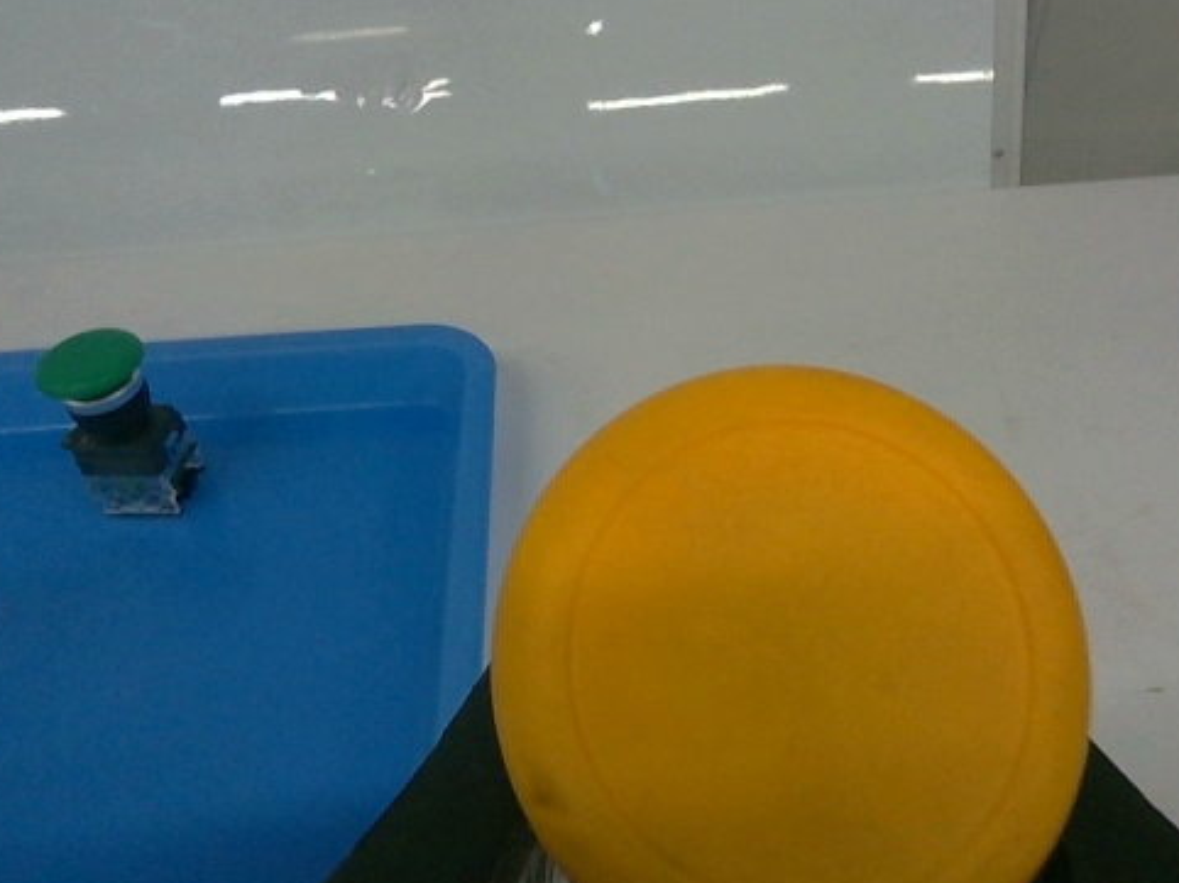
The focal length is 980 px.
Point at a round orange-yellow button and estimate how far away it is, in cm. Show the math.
Location: (791, 642)
Edges: (495, 643), (1087, 643)
Apparent span = 1087 - 495 = 592 px
True span ~ 4.0 cm
Distance = focal length * true span / apparent span = 980 * 4.0 / 592 = 6.6 cm
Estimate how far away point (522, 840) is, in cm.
6.3
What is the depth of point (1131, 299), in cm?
52.1
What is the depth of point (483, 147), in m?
0.592
